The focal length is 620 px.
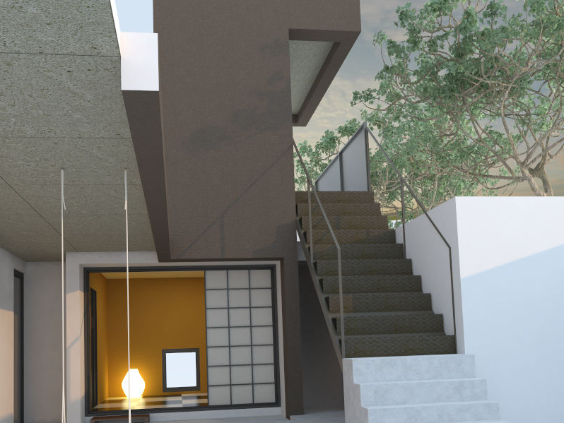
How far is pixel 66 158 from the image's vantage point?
406 centimetres

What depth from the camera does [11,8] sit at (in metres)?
2.34

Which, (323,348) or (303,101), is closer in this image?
(323,348)

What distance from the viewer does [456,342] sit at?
19.6ft

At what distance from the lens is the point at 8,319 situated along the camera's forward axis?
737 centimetres

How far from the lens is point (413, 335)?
6171mm

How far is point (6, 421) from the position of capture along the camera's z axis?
7.06 meters

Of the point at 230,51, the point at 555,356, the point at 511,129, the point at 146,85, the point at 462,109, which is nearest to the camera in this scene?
the point at 146,85

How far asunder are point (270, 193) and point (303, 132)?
13.4m

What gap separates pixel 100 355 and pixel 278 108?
4.71m

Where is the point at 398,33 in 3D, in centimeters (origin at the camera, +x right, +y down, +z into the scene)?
(383, -582, 2161)

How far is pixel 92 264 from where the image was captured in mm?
7861

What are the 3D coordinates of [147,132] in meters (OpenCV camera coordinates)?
(-0.68, -0.40, 3.23)

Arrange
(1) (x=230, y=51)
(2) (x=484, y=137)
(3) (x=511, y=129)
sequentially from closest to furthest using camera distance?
(1) (x=230, y=51) → (2) (x=484, y=137) → (3) (x=511, y=129)

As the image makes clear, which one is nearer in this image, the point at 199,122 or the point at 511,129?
the point at 199,122

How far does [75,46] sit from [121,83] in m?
0.38

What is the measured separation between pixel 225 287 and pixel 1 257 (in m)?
2.84

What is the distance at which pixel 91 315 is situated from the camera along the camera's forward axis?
8.84m

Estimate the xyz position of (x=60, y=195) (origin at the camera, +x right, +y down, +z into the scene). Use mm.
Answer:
(-1766, -122, 4992)

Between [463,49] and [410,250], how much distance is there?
292cm

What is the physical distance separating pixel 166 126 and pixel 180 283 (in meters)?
3.84

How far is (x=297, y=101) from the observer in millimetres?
11450

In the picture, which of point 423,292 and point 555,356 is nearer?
point 555,356
